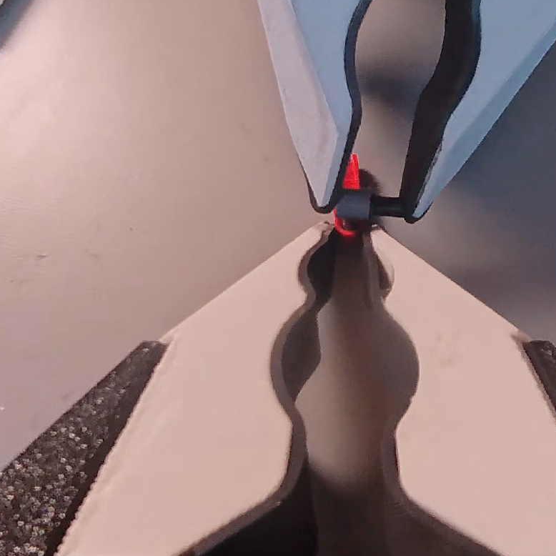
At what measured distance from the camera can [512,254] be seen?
147 mm

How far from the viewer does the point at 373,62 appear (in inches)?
6.51

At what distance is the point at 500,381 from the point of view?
0.277ft

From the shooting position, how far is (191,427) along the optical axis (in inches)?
3.26

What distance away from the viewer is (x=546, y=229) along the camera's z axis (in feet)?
0.48

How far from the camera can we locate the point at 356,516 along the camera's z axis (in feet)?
0.45

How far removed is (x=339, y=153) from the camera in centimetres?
12.0

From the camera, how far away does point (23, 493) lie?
76 mm
